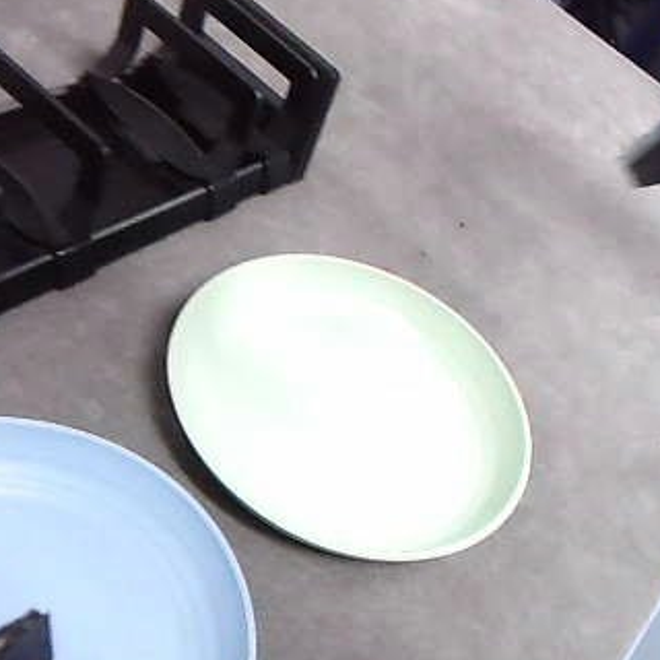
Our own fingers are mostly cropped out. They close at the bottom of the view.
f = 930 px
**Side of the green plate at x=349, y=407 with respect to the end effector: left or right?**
Going by the photo, left.

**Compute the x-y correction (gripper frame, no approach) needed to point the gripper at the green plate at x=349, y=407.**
Move 1 cm to the left and 9 cm down.

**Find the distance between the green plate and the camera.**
About 51 cm.

